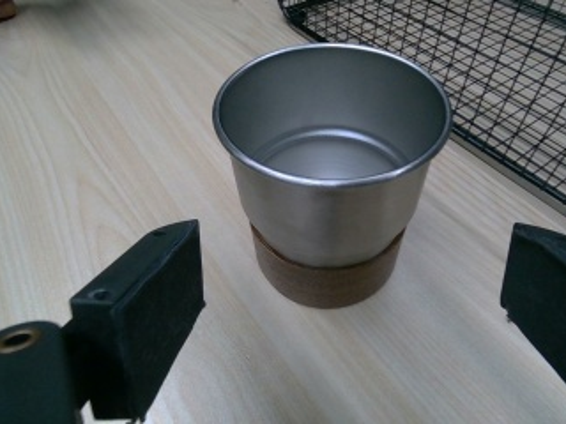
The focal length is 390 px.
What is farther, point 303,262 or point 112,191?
point 112,191

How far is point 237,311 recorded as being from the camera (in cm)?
17.4

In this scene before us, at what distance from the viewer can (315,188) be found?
106 mm

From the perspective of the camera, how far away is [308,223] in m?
0.122

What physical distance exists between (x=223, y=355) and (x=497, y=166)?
183mm

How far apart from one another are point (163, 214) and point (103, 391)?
15.2 centimetres

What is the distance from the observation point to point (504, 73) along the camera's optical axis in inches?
10.97

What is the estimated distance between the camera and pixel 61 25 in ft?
1.181

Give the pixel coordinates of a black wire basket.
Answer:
[540,80]

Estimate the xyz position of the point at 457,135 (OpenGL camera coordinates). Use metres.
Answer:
(0.110, 0.048, -0.234)

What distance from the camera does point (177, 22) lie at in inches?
14.05

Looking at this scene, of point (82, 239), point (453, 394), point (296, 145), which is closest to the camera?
point (453, 394)

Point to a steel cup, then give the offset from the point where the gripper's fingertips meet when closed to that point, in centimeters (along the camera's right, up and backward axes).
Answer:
[333, 166], offset (0.5, 2.7, -6.2)

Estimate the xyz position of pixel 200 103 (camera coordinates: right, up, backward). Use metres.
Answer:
(-0.057, 0.076, -0.275)

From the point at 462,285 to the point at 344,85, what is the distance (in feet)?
0.349

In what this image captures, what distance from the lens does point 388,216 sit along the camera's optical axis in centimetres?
12.3

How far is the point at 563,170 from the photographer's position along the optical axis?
0.699ft

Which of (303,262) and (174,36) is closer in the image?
(303,262)

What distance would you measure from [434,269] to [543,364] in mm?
58
